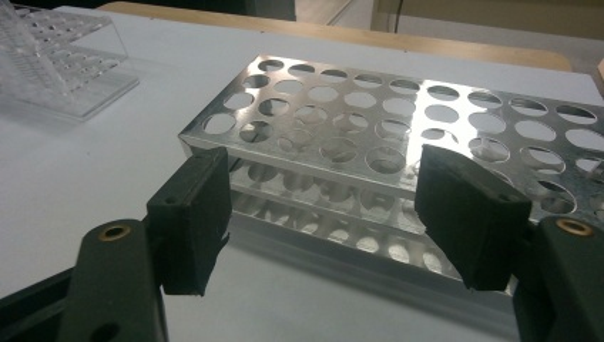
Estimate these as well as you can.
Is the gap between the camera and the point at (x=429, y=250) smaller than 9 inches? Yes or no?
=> Yes.
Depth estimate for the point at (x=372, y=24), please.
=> Approx. 58.6 inches.
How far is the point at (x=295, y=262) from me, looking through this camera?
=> Approx. 7.6 inches.
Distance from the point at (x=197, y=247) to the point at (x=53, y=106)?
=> Approx. 13.4 inches.
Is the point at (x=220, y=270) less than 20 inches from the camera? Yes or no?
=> Yes.
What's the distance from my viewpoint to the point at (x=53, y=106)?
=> Approx. 12.3 inches.
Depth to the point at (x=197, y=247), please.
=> Approx. 2.9 inches.
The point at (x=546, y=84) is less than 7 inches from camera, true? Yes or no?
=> No.
